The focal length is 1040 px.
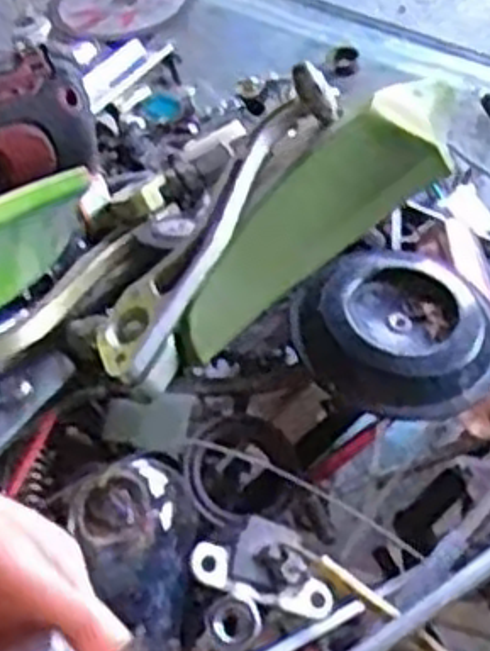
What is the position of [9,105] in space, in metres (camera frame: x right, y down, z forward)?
(-0.082, -0.077, 0.365)

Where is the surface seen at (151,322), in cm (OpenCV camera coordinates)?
(-2.8, -0.1, 32.1)

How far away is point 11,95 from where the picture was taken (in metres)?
0.37

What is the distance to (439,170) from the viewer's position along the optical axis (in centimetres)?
35.5

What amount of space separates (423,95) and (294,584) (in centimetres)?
18.9

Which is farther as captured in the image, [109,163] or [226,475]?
[109,163]

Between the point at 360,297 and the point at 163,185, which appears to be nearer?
the point at 360,297

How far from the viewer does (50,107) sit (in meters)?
0.37

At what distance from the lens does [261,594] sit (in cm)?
29.2

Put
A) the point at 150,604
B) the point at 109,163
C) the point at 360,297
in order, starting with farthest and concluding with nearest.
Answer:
the point at 109,163, the point at 360,297, the point at 150,604

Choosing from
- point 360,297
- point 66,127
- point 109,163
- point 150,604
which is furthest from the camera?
point 109,163

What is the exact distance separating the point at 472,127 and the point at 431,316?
0.17 m

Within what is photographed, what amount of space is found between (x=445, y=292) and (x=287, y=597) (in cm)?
10.6

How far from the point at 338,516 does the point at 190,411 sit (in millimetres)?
58

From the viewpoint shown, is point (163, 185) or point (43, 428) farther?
point (163, 185)

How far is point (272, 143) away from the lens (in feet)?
1.19

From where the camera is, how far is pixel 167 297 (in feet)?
1.07

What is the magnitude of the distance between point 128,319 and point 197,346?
0.02 metres

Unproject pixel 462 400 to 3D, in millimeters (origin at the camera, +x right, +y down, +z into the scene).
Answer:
(66, 23, 316)

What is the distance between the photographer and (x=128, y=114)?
0.48 meters

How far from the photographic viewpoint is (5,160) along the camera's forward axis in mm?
372

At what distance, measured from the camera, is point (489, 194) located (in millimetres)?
436

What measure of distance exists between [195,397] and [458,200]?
14.3 centimetres
